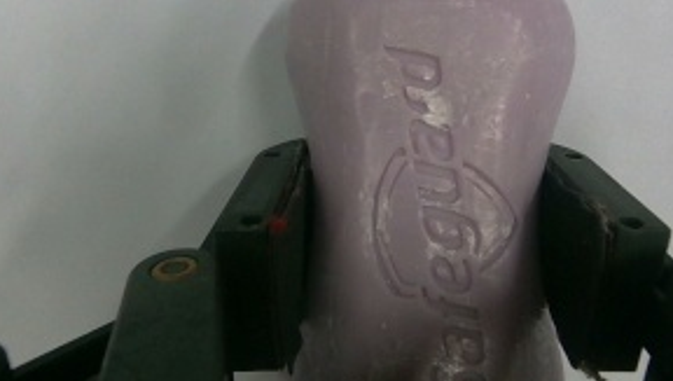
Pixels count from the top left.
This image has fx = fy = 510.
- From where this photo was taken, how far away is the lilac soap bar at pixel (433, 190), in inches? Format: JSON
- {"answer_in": 3.1}
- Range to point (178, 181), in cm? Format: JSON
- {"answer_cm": 11.3}
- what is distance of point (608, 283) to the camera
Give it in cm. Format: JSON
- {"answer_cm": 6.9}
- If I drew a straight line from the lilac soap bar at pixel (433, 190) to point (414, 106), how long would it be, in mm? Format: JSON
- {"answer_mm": 13}
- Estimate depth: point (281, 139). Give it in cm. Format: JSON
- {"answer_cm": 11.1}
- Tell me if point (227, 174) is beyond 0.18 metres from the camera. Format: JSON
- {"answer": false}
